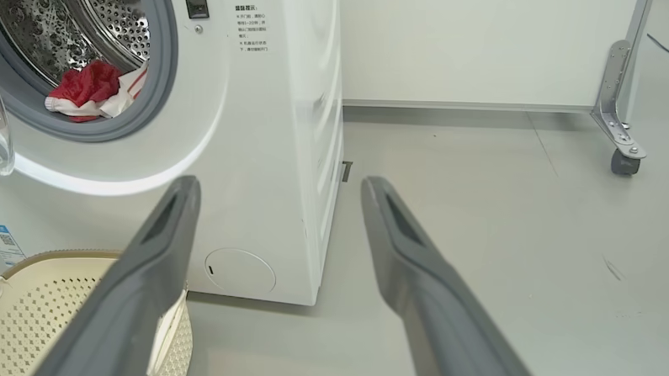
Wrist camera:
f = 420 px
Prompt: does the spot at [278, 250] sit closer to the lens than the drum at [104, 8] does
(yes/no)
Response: Yes.

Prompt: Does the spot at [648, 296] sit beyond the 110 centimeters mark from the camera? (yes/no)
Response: No.

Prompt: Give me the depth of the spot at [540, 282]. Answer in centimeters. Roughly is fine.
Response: Somewhere near 67 centimeters.

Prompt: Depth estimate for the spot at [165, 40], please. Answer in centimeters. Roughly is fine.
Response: 42 centimeters or so.

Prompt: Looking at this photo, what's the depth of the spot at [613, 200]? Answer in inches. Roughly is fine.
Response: Depth: 32 inches.

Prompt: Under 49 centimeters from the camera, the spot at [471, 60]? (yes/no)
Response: No.

